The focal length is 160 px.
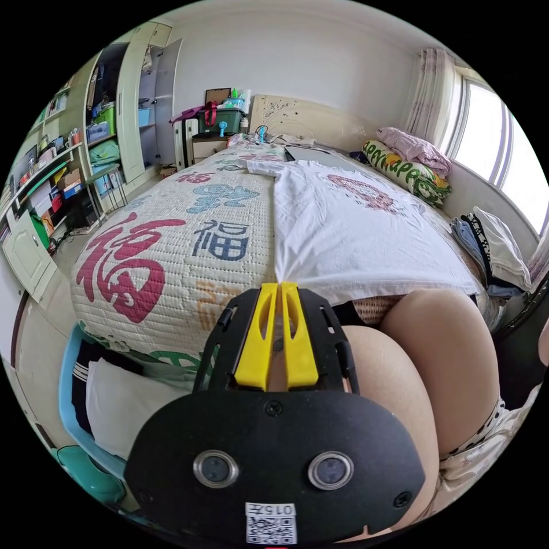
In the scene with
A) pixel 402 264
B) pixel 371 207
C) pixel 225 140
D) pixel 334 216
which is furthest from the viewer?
pixel 225 140

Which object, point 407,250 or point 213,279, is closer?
point 213,279

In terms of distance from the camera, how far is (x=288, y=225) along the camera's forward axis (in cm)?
38.6

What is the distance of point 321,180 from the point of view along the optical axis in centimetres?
68.3

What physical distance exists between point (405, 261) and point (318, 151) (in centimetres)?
220.6

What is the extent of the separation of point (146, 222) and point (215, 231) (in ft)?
0.65

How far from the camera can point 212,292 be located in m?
0.27

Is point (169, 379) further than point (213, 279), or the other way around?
point (169, 379)

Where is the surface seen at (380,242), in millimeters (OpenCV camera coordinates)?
(295, -93, 393)

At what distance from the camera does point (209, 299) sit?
26.9 cm

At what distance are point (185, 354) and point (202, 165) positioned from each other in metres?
1.02

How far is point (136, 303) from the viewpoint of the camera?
0.792 ft

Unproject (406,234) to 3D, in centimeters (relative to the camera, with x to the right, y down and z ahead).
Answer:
(48.2, -15.1, 46.9)

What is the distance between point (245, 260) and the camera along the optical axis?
30.3 cm

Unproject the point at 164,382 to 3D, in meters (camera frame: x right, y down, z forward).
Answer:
(-0.400, 0.382, 0.422)

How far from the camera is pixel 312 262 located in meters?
0.32

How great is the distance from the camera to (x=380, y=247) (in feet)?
1.23

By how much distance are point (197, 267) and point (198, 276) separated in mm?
19

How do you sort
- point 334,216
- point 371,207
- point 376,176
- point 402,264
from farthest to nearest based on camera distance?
point 376,176 > point 371,207 > point 334,216 > point 402,264

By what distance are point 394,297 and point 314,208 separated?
331 millimetres

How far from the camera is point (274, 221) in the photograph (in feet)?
1.32

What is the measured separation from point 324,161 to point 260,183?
97.4 cm

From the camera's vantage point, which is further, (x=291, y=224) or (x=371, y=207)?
(x=371, y=207)
